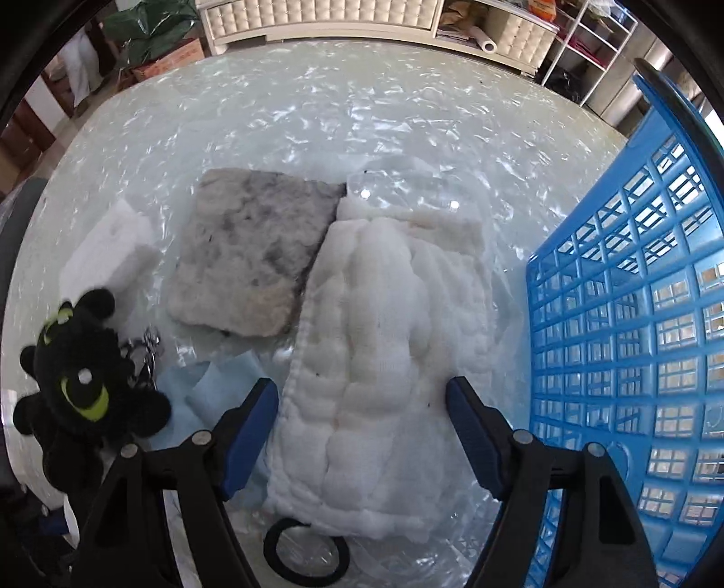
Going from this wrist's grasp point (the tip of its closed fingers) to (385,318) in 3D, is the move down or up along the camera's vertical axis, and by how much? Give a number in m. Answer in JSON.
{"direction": "up", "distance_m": 0.032}

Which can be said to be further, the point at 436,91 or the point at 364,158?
the point at 436,91

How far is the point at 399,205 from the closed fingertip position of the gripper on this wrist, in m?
0.092

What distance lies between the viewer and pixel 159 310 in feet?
0.390

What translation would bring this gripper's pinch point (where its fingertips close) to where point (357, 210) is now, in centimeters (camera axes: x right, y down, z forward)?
(-0.5, -8.4, 0.2)

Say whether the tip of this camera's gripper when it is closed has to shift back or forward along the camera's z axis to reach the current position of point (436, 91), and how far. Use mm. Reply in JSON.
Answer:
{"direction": "forward", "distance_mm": 42}

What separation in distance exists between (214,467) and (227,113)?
0.732ft

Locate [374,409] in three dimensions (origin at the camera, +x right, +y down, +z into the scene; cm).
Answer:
(0.4, 3.8, 9.8)

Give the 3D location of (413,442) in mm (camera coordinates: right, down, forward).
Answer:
(19, 54, 100)

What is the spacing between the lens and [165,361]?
4.47 inches

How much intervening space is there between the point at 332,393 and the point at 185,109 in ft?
0.843

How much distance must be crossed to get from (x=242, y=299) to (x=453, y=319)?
96 millimetres

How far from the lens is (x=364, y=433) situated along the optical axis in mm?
97

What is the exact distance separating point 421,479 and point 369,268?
9.1 centimetres

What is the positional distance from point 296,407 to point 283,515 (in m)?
0.054

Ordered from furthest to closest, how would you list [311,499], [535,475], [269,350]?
[269,350]
[311,499]
[535,475]

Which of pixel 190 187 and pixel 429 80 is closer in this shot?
pixel 190 187

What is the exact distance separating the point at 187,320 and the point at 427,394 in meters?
0.117

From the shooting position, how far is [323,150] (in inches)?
5.72

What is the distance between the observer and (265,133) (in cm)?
14.8

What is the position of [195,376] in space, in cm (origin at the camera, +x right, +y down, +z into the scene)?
(-8.1, 3.4, 11.2)

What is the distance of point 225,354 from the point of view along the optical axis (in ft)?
0.389

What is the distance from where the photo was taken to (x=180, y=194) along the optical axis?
0.134m

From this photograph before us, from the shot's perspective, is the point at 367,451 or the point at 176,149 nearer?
the point at 367,451

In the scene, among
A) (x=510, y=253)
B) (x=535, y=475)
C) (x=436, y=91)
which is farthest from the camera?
(x=436, y=91)

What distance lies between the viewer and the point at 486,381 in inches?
4.45

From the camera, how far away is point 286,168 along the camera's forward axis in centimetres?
14.1
